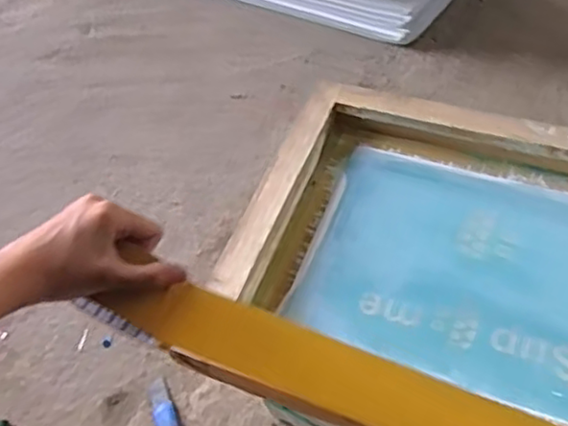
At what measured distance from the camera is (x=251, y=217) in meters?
0.669

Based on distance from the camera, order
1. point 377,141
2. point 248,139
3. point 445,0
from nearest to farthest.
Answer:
point 377,141 → point 248,139 → point 445,0

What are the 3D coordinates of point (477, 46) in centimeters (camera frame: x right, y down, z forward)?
(32.1, -27.6, 103.2)

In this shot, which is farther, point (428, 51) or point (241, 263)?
point (428, 51)

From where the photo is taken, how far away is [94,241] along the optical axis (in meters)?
0.437

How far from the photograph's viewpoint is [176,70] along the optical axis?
3.554 feet

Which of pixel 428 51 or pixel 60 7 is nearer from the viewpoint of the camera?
pixel 428 51

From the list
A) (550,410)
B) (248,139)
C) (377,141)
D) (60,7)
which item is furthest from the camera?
(60,7)

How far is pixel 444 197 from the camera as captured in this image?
2.273ft

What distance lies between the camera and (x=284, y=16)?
1.120 m

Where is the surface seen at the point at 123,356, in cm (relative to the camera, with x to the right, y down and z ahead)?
(-18.7, 16.4, 79.3)

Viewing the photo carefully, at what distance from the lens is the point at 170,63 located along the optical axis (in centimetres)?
109.3

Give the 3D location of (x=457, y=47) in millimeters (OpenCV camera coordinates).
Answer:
(287, -274, 1032)

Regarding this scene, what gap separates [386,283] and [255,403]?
0.209 meters

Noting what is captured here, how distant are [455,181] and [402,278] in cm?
13.4

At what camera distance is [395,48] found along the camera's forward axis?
3.420ft

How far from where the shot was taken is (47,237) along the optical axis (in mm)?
433

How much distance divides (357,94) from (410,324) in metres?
0.287

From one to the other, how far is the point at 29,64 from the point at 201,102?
0.337 m

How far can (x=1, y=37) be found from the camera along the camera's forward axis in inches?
46.07

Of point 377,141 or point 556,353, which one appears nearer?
point 556,353

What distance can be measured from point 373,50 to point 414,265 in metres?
0.506

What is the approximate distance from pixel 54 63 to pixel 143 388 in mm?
632
